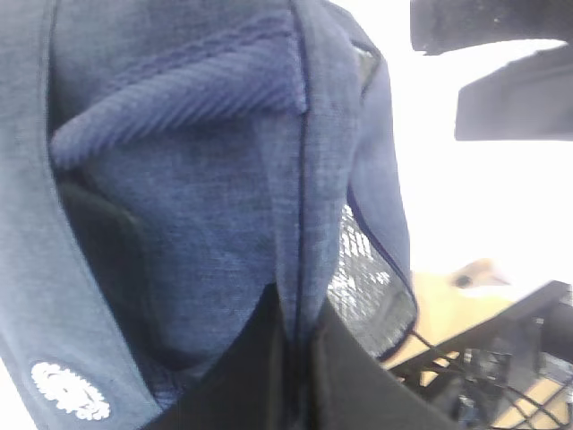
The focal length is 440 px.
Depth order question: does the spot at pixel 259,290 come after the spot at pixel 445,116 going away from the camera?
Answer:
no
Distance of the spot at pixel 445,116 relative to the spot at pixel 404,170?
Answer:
7.5 centimeters
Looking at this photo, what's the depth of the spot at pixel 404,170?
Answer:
45.9 centimeters
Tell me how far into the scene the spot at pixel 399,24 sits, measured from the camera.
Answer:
41.6 centimeters
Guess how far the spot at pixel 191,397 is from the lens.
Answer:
6.9 centimeters
